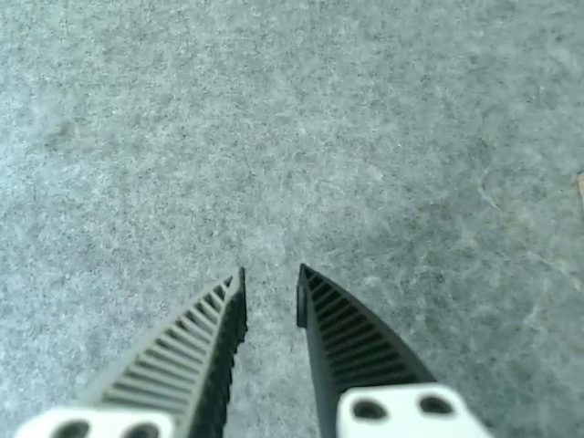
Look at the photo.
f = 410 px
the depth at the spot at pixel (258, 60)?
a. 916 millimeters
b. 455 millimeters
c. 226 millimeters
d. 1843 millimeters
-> c
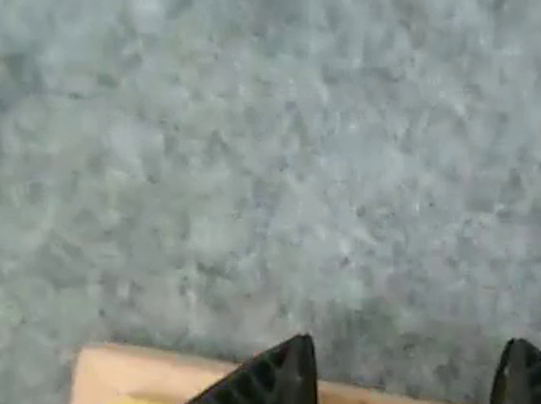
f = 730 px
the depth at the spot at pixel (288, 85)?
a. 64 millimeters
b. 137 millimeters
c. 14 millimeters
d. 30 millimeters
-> b
